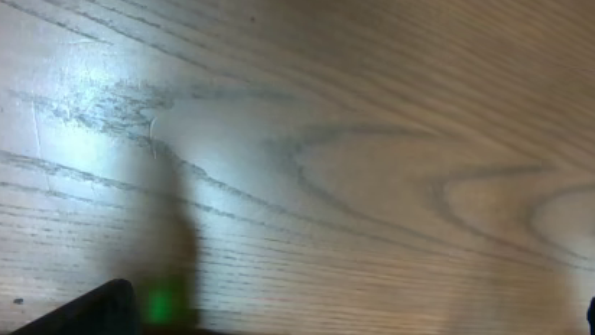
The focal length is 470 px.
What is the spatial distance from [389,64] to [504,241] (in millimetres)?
199

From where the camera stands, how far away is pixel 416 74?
10.68 inches

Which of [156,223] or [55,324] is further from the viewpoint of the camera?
[156,223]

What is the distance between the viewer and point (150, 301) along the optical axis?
31.5 cm

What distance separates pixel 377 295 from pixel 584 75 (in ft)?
0.729

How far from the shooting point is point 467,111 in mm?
294

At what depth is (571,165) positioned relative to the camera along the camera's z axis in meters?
0.342

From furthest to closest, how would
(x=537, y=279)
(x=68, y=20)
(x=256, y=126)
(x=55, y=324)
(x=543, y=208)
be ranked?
(x=537, y=279) → (x=543, y=208) → (x=256, y=126) → (x=68, y=20) → (x=55, y=324)

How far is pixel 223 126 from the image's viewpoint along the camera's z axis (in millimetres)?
262

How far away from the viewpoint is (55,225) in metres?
0.272

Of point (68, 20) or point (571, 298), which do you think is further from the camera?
point (571, 298)

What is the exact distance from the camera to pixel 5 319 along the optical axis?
0.973 ft

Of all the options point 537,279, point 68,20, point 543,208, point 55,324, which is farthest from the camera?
point 537,279

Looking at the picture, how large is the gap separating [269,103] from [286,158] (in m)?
0.038

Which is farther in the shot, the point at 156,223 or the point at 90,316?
the point at 156,223

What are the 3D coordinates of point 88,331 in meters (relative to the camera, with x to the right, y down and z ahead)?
(-0.036, 0.028, 0.088)

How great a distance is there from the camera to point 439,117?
29.2 centimetres

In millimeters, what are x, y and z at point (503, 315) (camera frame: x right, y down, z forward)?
(192, 139, 423)

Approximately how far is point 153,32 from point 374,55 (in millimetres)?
115

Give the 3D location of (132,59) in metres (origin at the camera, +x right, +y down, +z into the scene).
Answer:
(-0.078, -0.052, 0.234)

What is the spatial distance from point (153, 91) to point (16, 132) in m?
0.065

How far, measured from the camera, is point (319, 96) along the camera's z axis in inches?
10.45

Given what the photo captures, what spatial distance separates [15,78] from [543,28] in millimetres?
289
